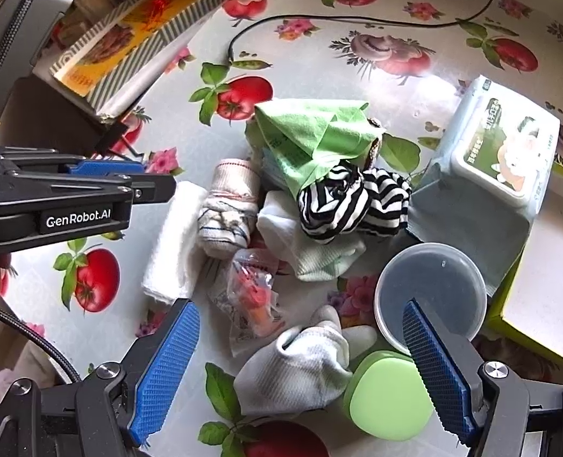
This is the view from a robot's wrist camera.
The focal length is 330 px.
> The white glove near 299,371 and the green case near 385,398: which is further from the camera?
white glove
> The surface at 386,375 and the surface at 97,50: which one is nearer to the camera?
surface at 386,375
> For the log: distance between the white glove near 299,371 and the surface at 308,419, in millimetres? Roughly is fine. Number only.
63
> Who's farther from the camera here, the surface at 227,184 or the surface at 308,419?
surface at 227,184
